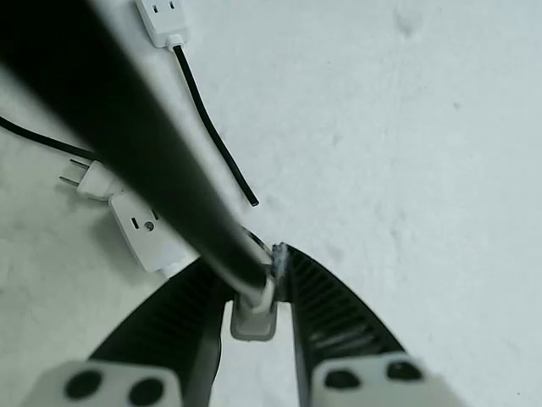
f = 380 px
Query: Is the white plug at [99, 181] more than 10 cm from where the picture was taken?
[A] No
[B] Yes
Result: B
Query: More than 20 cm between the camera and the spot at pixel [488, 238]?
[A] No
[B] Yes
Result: B
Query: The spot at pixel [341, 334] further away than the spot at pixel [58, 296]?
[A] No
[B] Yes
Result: A
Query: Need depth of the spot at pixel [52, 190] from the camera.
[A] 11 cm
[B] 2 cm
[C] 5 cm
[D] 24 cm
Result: D
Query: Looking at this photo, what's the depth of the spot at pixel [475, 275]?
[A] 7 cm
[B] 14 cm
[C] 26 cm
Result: C
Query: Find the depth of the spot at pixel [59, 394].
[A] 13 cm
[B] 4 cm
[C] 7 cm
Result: C
